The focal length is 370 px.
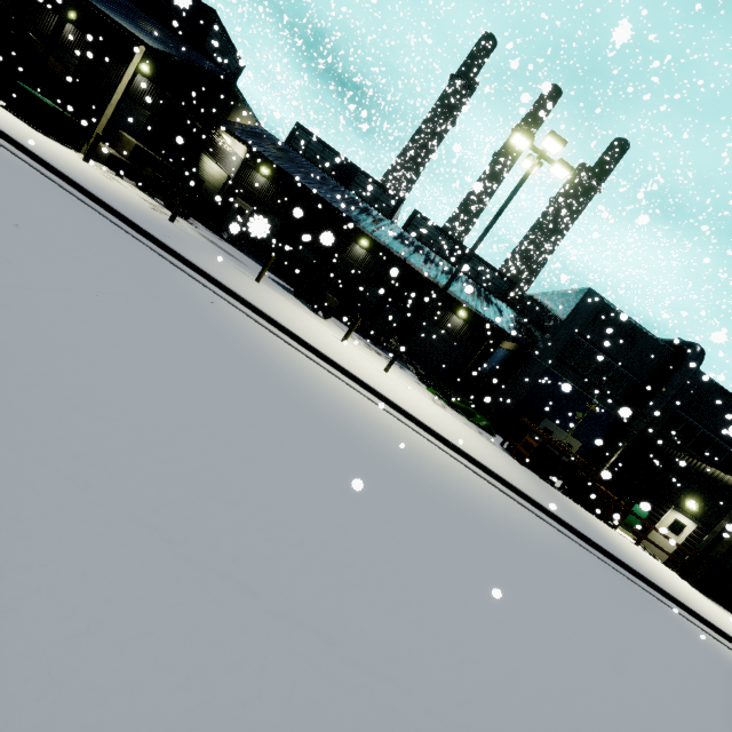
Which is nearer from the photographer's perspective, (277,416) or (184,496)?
(184,496)

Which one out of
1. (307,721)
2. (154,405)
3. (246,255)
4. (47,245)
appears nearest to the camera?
(307,721)

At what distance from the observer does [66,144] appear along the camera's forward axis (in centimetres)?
1403

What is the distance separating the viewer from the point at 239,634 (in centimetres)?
214

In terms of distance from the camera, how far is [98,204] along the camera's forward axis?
9469mm

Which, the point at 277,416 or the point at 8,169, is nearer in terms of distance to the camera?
the point at 277,416

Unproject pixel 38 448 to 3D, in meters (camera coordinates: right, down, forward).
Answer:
(-2.14, 0.54, 2.38)

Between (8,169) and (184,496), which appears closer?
(184,496)

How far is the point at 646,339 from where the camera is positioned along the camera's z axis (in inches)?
862

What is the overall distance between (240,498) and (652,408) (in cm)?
2544

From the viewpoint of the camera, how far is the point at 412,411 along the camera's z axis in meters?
10.4

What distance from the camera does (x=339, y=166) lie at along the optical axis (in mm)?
30609

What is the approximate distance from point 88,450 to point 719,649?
15.1m

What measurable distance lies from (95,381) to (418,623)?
361 centimetres

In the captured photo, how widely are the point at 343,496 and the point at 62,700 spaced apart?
3031 mm

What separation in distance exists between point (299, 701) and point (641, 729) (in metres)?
4.33

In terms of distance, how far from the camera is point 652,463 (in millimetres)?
20609

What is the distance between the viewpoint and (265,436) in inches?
175

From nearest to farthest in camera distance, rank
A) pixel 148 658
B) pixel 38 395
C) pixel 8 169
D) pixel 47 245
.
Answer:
pixel 148 658
pixel 38 395
pixel 47 245
pixel 8 169

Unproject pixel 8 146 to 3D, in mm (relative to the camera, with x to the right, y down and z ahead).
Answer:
(-8789, -5386, 9000)

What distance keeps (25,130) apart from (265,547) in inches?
622

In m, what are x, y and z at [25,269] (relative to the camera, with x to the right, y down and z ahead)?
(-4.07, -1.16, 4.38)

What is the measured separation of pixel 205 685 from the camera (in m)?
1.81
